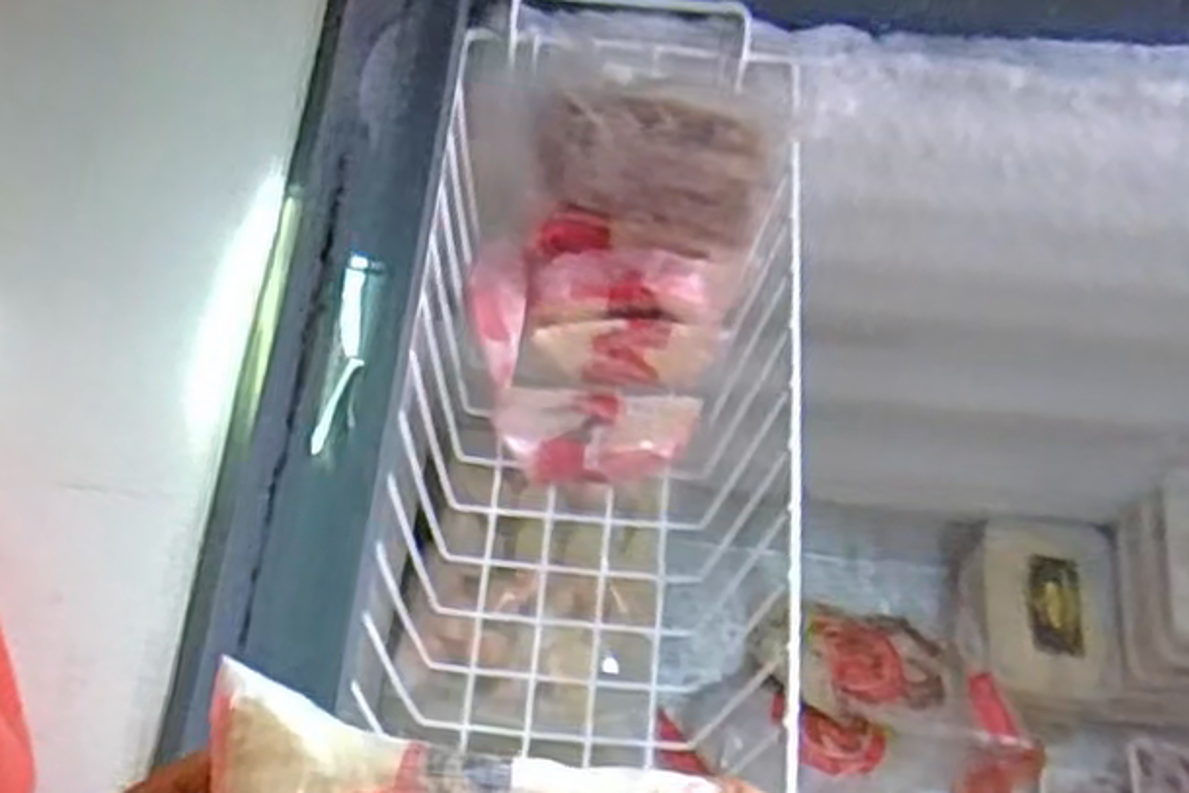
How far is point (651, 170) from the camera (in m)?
0.774
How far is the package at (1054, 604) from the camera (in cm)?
121.5
